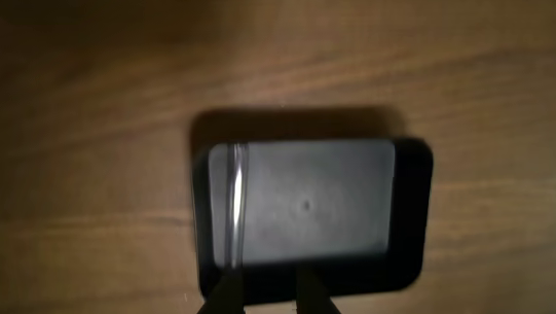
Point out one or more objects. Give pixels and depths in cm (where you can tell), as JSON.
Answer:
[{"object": "black tray", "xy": [414, 216], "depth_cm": 28.0}, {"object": "clear test tube", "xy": [236, 200]}]

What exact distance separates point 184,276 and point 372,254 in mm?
173

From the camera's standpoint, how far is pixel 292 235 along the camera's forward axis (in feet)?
0.970

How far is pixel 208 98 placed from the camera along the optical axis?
26.4 cm

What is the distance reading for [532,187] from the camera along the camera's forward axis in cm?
33.3

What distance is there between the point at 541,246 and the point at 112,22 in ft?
1.482

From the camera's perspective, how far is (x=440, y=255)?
32.9 centimetres

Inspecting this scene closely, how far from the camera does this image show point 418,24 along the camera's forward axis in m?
0.282

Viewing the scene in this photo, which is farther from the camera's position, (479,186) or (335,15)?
(479,186)

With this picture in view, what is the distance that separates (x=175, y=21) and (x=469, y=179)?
0.964 ft

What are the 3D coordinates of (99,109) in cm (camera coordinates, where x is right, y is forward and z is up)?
(-13.7, 25.2, 3.6)

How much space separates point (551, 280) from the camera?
359mm

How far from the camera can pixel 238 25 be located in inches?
10.15

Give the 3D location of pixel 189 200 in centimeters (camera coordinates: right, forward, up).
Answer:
(-7.4, 27.7, -3.6)

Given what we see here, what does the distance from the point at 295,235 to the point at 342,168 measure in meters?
0.072

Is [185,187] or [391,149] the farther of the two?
[391,149]

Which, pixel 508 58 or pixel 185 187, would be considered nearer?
pixel 185 187

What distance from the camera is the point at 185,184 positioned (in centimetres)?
27.3
